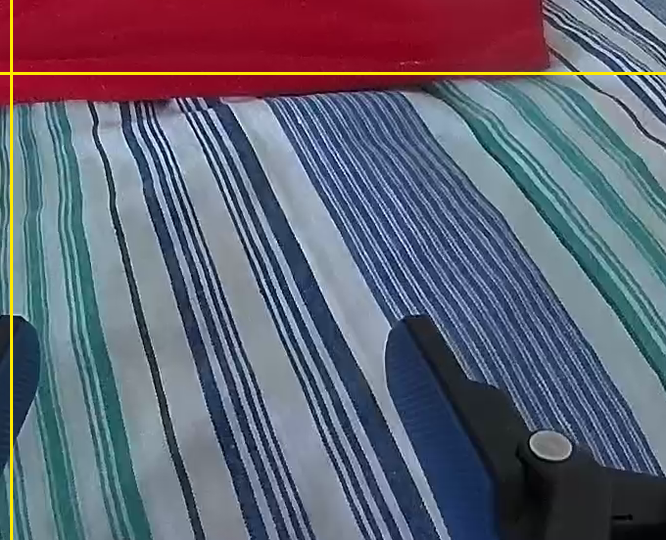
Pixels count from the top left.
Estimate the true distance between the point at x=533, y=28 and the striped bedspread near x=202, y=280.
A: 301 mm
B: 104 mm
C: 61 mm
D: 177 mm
D
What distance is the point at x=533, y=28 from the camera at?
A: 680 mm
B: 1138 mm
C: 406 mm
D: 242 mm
D
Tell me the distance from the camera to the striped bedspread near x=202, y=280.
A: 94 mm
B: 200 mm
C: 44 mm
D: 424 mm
B
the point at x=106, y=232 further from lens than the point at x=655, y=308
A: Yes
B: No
A
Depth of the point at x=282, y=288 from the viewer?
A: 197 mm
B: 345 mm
A
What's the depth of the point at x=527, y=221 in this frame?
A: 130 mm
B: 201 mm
B
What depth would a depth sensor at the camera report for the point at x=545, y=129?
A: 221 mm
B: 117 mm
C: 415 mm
A
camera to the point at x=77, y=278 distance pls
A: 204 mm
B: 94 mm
A
